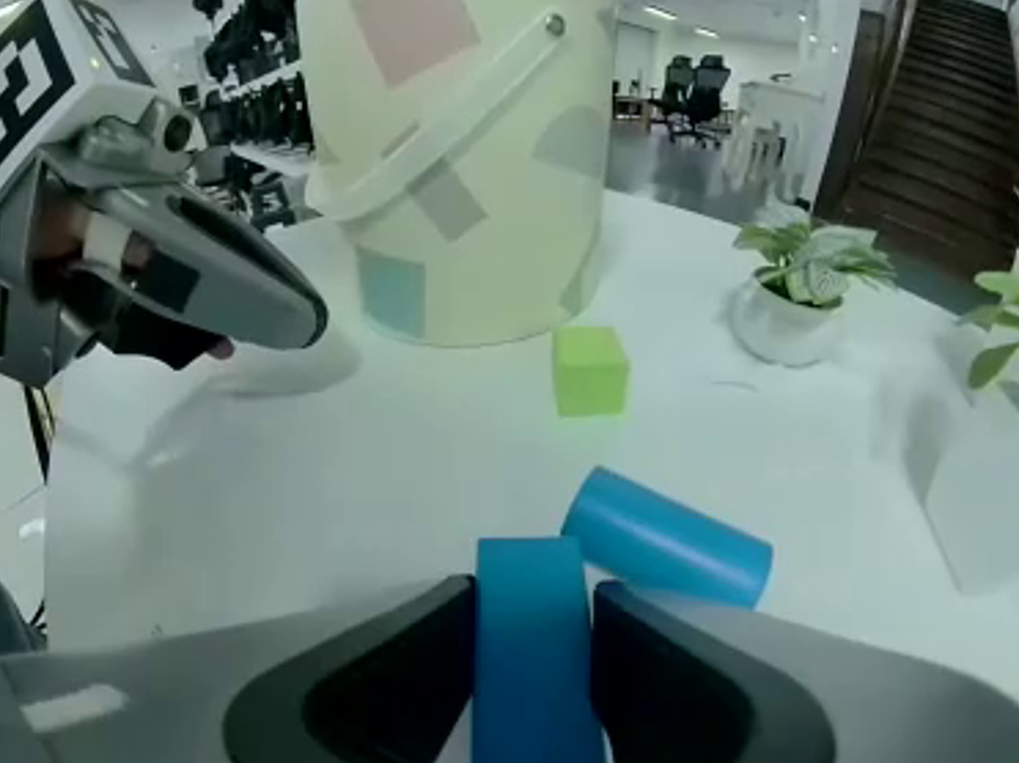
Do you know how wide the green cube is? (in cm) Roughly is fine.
3 cm
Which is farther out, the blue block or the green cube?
the green cube
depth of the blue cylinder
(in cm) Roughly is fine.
11 cm
